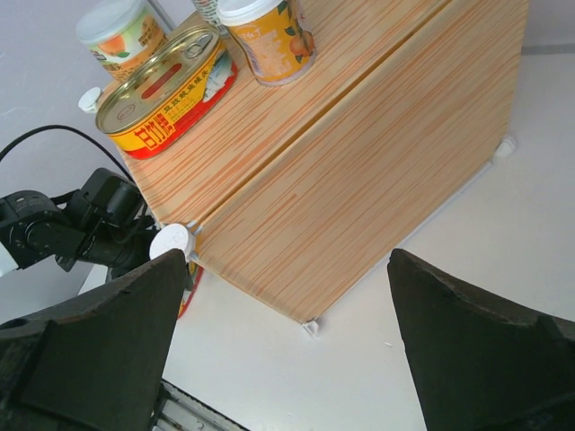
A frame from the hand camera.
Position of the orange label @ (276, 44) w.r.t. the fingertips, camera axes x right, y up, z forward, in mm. (-10, 158, 140)
